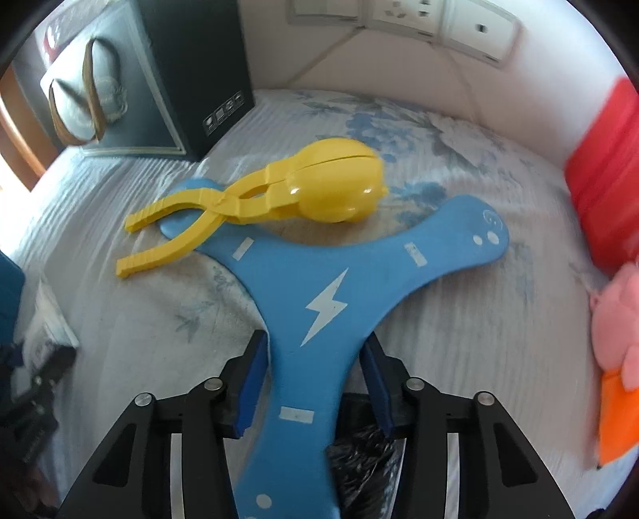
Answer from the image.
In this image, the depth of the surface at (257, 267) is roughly 0.134 m.
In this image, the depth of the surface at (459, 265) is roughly 0.120 m.
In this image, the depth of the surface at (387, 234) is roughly 0.155 m.
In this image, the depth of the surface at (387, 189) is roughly 0.173 m.
